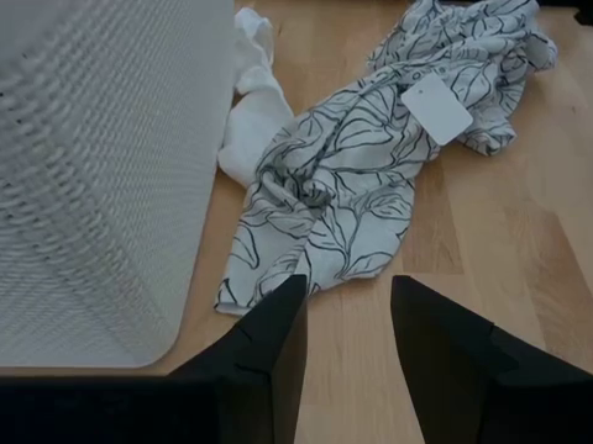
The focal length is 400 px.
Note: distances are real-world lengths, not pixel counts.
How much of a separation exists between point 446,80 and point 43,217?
0.945 ft

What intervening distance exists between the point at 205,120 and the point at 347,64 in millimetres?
223

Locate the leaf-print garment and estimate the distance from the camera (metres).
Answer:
(347, 196), 0.282 metres

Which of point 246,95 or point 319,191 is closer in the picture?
point 319,191

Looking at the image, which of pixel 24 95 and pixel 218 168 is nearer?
pixel 24 95

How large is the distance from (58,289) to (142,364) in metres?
0.09

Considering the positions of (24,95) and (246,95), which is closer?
(24,95)

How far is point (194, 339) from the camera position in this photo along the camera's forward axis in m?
0.25

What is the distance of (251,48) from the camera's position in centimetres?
40.8

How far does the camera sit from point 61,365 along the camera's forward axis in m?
0.24

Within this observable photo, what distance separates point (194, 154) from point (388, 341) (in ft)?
0.58

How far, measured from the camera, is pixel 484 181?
333 millimetres

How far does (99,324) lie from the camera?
191 mm

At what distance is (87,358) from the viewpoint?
22.6 centimetres

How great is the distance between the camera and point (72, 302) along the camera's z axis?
0.17 m

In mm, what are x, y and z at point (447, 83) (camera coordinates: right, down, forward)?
(119, -109, 309)

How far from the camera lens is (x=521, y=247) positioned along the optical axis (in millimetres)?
291

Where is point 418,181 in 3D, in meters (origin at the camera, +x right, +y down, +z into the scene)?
(0.103, -0.034, 0.334)
